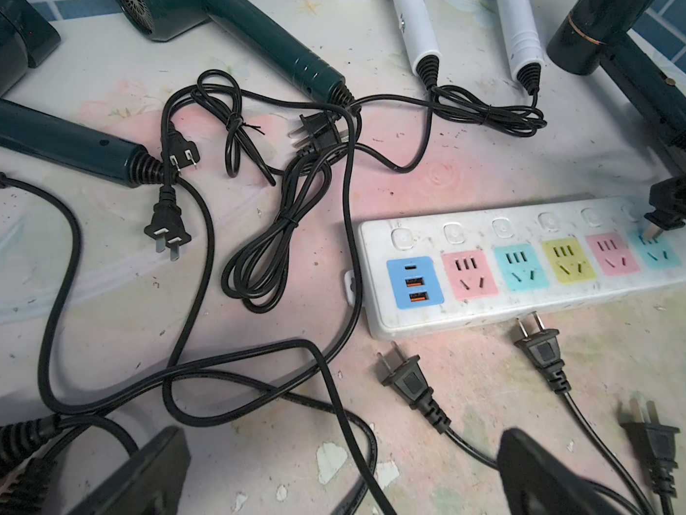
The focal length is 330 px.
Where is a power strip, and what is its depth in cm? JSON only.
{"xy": [540, 303], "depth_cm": 22.6}
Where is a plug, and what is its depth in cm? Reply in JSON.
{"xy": [651, 233], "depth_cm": 26.0}
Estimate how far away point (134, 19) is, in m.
0.318
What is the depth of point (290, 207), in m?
0.255
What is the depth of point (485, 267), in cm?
23.3
